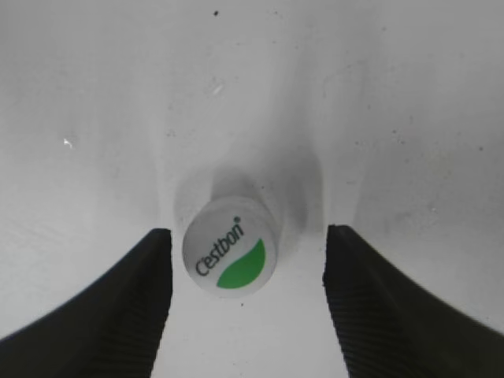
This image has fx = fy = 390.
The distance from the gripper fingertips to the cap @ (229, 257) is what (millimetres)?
7 mm
